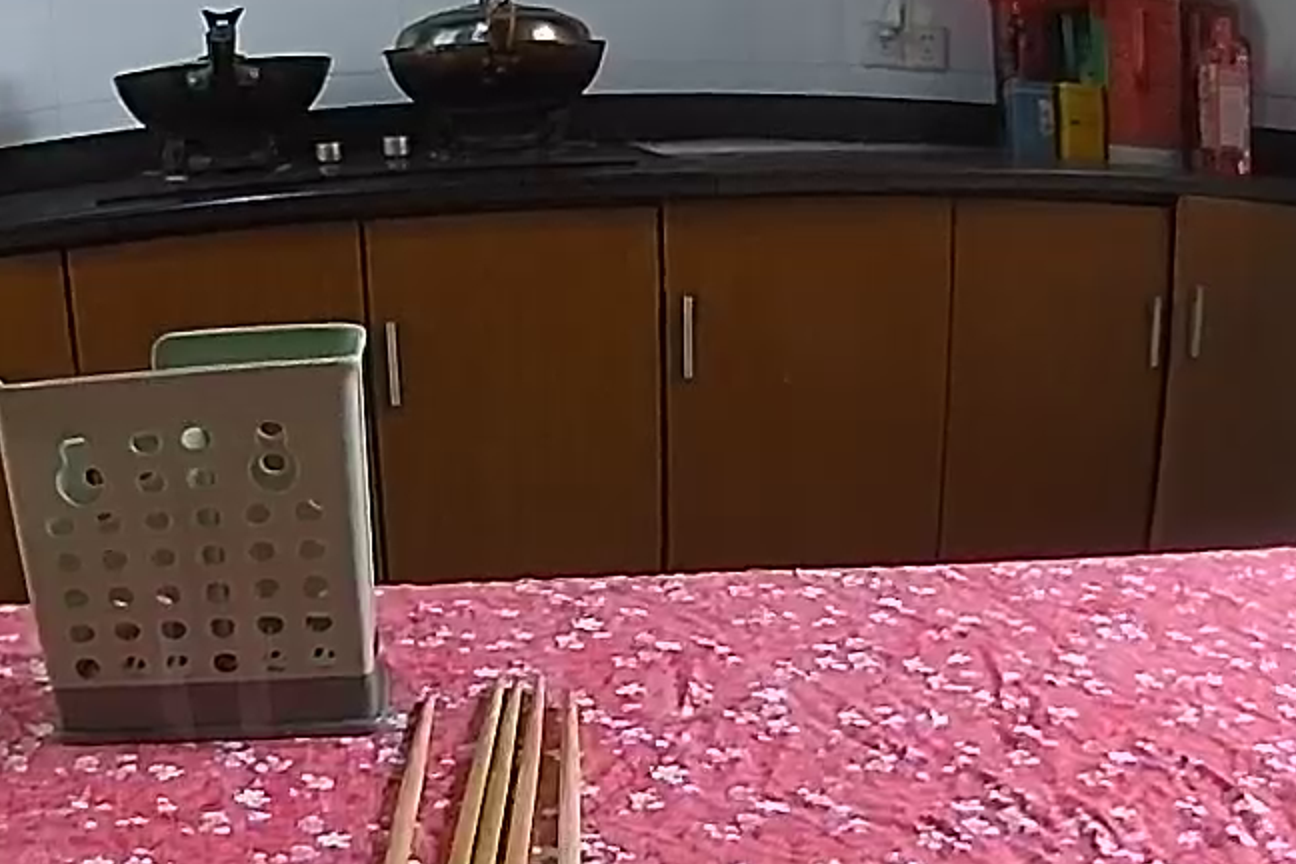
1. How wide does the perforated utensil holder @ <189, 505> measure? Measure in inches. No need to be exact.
5 in, roughly.
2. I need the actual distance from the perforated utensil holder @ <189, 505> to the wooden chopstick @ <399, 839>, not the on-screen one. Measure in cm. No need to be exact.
Somewhere around 14 cm.
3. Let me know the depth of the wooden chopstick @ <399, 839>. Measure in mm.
Around 388 mm.
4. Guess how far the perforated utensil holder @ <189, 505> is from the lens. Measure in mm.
The perforated utensil holder @ <189, 505> sits about 427 mm away.
